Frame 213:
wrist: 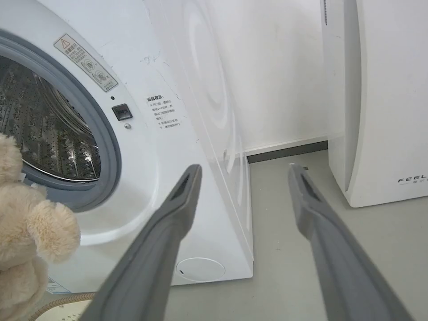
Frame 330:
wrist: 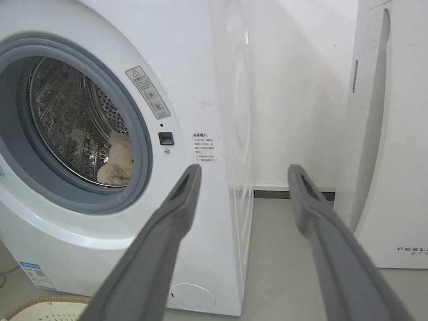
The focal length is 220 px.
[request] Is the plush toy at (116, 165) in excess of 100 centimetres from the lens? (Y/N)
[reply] N.
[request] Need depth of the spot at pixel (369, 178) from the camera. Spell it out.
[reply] Forty-nine centimetres.
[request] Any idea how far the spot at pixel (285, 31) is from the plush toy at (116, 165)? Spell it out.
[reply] Sixty-four centimetres.
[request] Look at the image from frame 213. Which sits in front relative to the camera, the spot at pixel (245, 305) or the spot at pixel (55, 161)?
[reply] The spot at pixel (245, 305).
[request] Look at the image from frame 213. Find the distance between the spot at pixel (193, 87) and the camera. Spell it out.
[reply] Thirty-five centimetres.
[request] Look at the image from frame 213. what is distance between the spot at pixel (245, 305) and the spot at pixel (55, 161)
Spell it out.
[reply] Fifty-eight centimetres.
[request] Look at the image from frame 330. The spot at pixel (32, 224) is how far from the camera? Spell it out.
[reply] Fifty-three centimetres.
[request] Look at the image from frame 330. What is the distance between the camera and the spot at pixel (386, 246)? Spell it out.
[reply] Fifty-two centimetres.
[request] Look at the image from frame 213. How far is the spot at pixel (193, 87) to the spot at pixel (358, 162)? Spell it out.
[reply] Forty-three centimetres.
